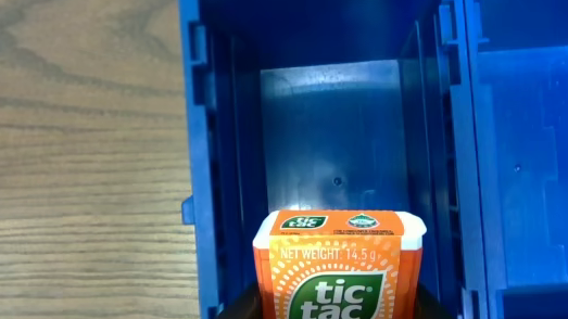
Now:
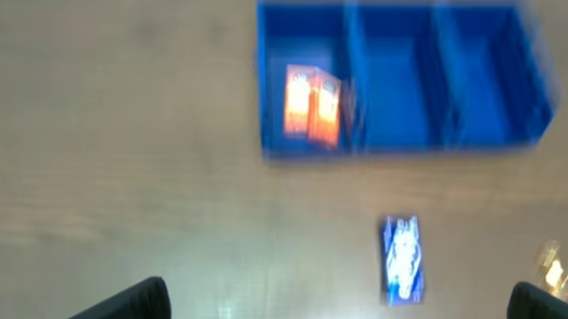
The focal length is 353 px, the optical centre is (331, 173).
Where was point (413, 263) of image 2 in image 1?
out of view
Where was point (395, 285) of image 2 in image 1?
out of view
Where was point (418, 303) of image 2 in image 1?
out of view
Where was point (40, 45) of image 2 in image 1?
out of view
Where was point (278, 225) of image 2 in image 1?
out of view
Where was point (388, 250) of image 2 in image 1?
out of view
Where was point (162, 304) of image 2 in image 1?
on the gripper
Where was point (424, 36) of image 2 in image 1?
out of view
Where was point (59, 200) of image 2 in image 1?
out of view
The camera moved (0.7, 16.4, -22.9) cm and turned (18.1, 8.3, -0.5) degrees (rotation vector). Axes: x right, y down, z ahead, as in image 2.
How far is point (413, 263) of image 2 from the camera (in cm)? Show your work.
Match in image 1: out of view, so can't triangulate
Depth by eye ≈ 33.8 cm
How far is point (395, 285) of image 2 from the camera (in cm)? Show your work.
Match in image 1: out of view, so can't triangulate
Depth by eye ≈ 32.9 cm
